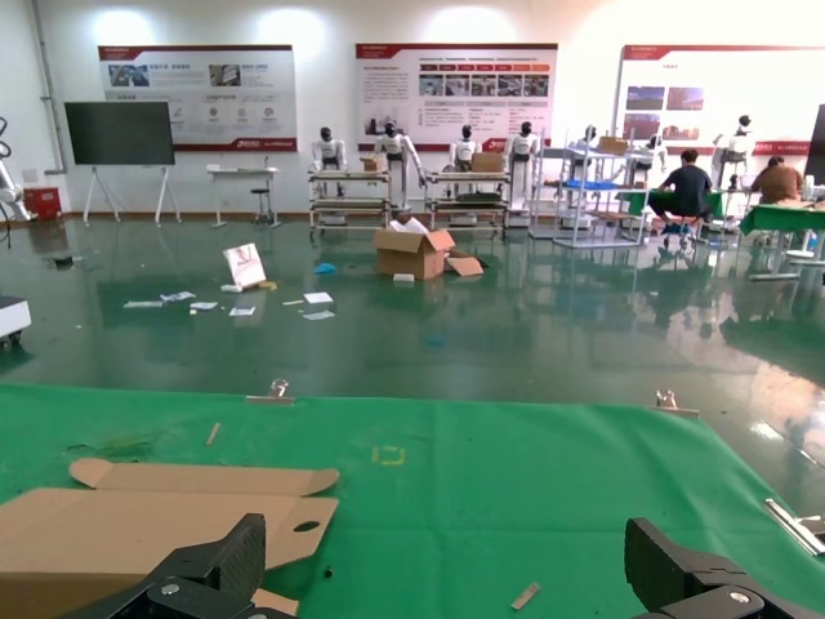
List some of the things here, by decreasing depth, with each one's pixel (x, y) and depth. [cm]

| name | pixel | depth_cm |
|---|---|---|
| white metal cart | [560, 227] | 728.4 |
| white humanoid robot | [328, 152] | 723.1 |
| white humanoid robot | [398, 148] | 722.1 |
| white humanoid robot | [521, 148] | 721.0 |
| white standing desk | [215, 173] | 720.7 |
| white humanoid robot | [462, 151] | 719.1 |
| red box | [44, 203] | 705.0 |
| white metal cart | [494, 206] | 703.8 |
| black display screen | [119, 133] | 696.2 |
| white wall poster | [218, 97] | 694.9 |
| white metal cart | [320, 203] | 686.7 |
| white humanoid robot | [736, 148] | 647.2 |
| open brown cardboard box | [422, 255] | 439.6 |
| metal binder clip | [279, 387] | 80.2 |
| open brown cardboard box | [62, 551] | 41.4 |

